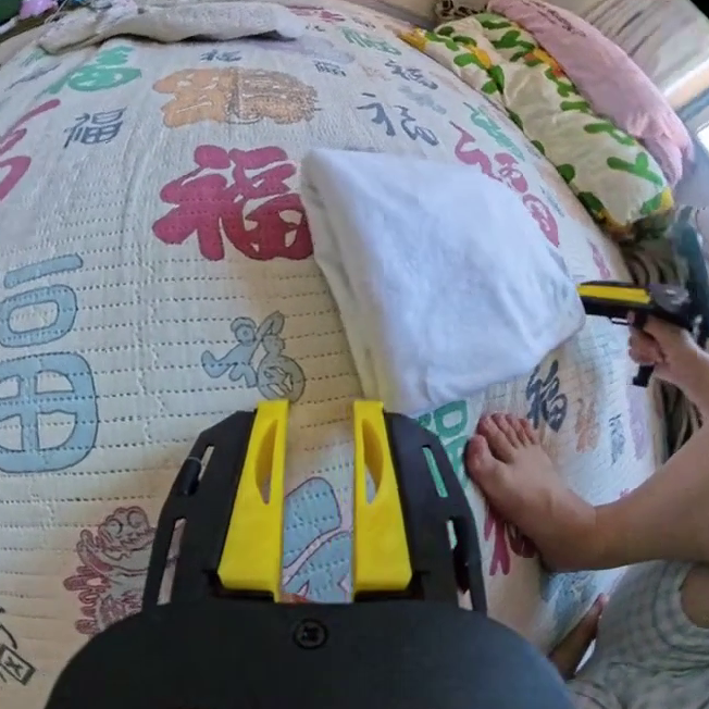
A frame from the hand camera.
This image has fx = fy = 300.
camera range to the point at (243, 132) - 8.6in
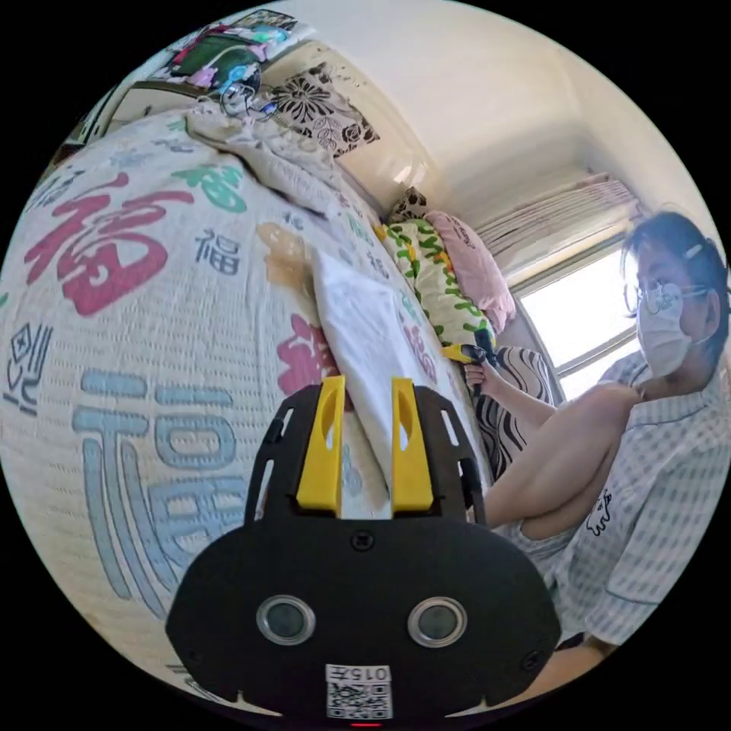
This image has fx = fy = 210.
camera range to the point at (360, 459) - 9.4in
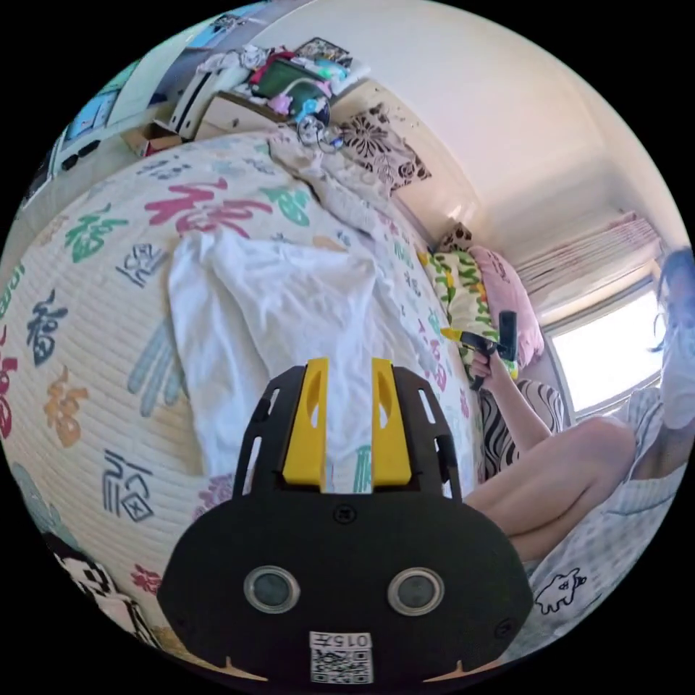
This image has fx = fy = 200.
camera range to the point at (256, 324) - 9.1in
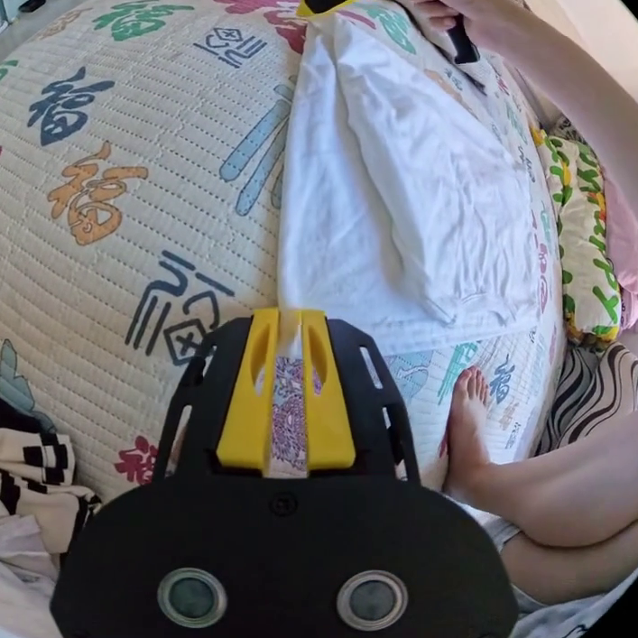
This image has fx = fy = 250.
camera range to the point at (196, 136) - 5.2in
